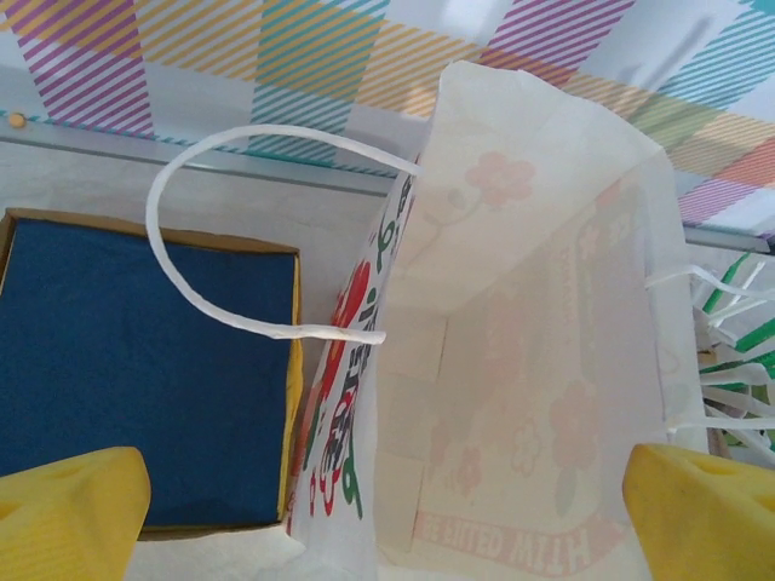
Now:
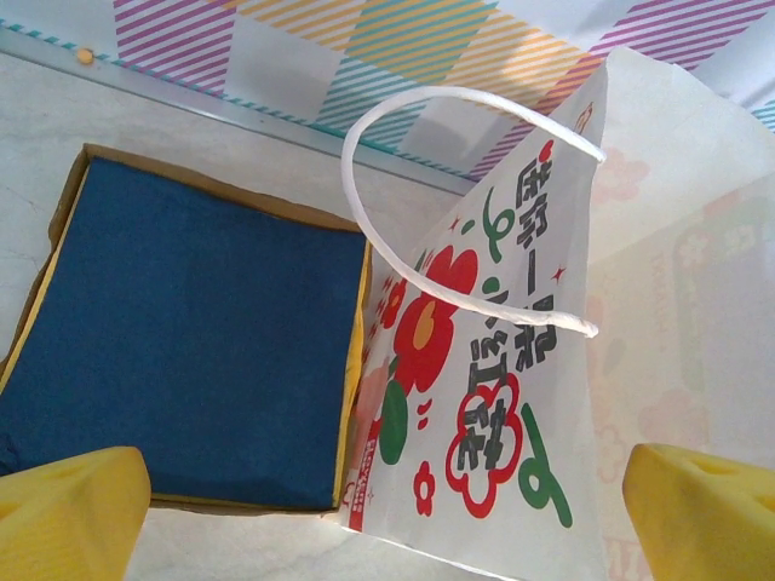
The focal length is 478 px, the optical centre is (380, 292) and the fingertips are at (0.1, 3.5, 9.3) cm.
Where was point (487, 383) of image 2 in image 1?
[350, 389]
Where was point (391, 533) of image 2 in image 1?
[300, 536]
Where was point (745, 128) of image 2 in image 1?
[608, 122]
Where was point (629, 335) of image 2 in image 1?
[544, 329]
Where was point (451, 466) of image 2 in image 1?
[321, 469]
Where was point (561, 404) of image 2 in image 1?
[363, 407]
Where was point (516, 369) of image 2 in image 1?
[360, 375]
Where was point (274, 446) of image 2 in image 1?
[218, 468]
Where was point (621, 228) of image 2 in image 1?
[529, 225]
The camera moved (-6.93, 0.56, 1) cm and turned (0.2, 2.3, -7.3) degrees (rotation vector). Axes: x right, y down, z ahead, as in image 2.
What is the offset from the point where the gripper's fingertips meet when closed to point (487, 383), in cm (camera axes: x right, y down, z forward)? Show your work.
Same point in image 1: (350, 389)
Lens distortion: small
Corrected for the turn = (350, 389) rotated by (-0.2, -2.3, 7.3) degrees = (318, 385)
Disparity in x = 318 − 487 = -169 px
Pixels from centre = 318 − 380 = -62 px
Depth = (focal length × move right − pixels from centre × move ahead) / disparity = (478 × (-6.93) − (-62) × 1) / (-169) = (-3312.54 − (-62)) / (-169) = -3250.54 / (-169) = 19.2 cm
Right of the camera = (x − centre x) × depth / focal length = (487 − 380) × 19.2 / 478 = 4.3 cm
Down from the camera = (y − centre y) × depth / focal length = (383 − 292) × 19.2 / 478 = 3.7 cm
Offset = (right, down, depth) − fingertips = (4.3, 3.7, 19.2) − (0.1, 3.5, 9.3) = (4.2, 0.2, 9.9) cm
Is that point where the fingertips would close? no
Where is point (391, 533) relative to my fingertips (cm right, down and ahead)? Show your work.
Same point in image 1: (300, 536)
Lens distortion: small
Corrected for the turn = (300, 536) rotated by (-0.2, -2.3, 7.3) degrees = (249, 527)
Disparity in x = 249 − 391 = -142 px
Pixels from centre = 249 − 380 = -131 px
Depth = (focal length × move right − pixels from centre × move ahead) / disparity = (478 × (-6.93) − (-131) × 1) / (-142) = (-3312.54 − (-131)) / (-142) = -3181.54 / (-142) = 22.4 cm
Right of the camera = (x − centre x) × depth / focal length = (391 − 380) × 22.4 / 478 = 0.5 cm
Down from the camera = (y − centre y) × depth / focal length = (533 − 292) × 22.4 / 478 = 11.3 cm
Offset = (right, down, depth) − fingertips = (0.5, 11.3, 22.4) − (0.1, 3.5, 9.3) = (0.4, 7.8, 13.1) cm
Is that point where the fingertips would close? no
